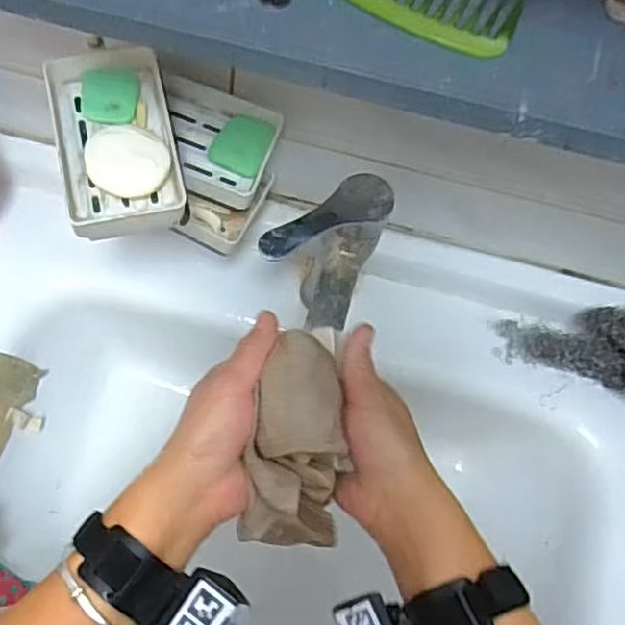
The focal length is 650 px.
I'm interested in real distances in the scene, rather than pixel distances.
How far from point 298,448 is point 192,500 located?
0.222 feet

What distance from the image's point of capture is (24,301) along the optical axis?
0.61 m

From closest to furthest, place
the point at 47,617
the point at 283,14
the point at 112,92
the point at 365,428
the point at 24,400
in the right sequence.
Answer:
the point at 47,617, the point at 283,14, the point at 365,428, the point at 112,92, the point at 24,400

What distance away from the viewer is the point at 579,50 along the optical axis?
14.97 inches

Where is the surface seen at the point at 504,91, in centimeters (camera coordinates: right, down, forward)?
(8.9, -10.5, 36.4)

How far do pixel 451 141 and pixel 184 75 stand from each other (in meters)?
0.22

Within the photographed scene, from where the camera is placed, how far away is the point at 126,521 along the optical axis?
0.34m

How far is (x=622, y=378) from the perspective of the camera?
626 millimetres

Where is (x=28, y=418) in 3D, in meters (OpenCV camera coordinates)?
(-0.288, 0.107, 0.610)

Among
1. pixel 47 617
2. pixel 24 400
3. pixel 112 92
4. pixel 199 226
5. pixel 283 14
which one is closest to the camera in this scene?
pixel 47 617

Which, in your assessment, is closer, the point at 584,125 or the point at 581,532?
the point at 584,125

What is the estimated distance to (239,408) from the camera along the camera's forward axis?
1.198ft

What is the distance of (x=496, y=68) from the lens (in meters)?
0.37

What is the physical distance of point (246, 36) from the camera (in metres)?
0.35

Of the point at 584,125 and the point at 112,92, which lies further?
the point at 112,92

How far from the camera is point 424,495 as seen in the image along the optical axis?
387 mm

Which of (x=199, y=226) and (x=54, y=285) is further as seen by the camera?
(x=54, y=285)

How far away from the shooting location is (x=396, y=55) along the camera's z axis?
1.199ft

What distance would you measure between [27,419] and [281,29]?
0.44 m

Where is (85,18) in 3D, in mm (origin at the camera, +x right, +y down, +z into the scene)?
(-124, -154, 353)

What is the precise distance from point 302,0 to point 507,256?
362 mm

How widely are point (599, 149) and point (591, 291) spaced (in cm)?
32.0

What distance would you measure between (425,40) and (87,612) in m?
0.34
